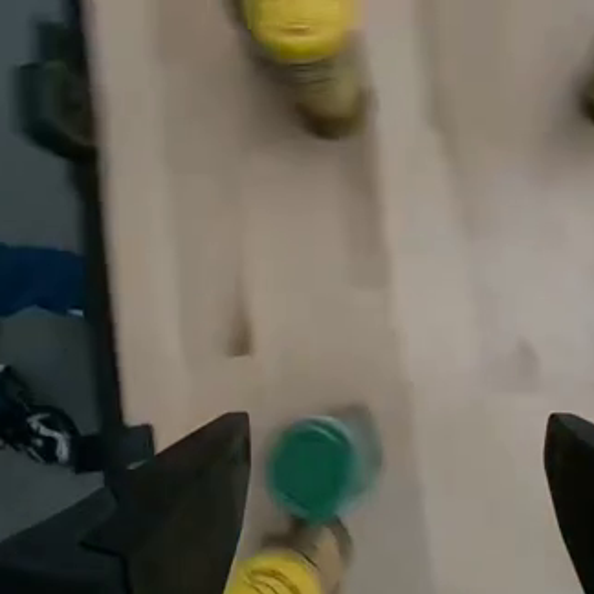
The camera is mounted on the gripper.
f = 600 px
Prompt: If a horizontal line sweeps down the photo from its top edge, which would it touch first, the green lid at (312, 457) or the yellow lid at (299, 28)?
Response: the yellow lid

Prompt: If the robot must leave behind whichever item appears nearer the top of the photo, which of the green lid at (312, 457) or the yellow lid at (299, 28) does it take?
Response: the green lid

